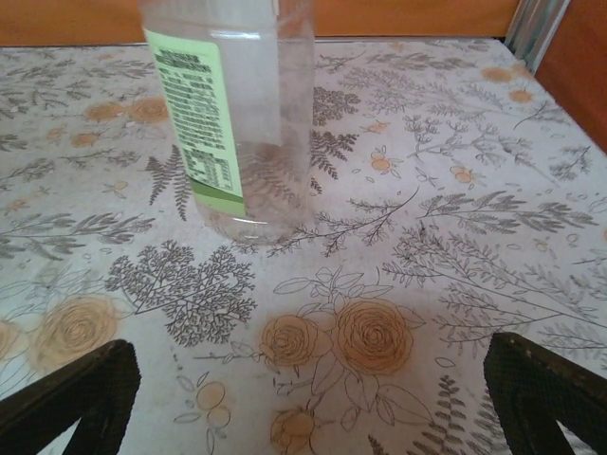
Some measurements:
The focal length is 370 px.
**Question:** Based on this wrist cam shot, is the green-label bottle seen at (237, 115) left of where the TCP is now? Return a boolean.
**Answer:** True

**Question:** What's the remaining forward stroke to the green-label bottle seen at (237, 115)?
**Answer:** 8.0 cm.

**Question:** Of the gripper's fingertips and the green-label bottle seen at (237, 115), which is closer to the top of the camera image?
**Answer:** The green-label bottle seen at (237, 115).

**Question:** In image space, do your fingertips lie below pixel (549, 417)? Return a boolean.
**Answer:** False.

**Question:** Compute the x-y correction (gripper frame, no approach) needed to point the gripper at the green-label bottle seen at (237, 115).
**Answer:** 2.9 cm to the left, 4.7 cm up.

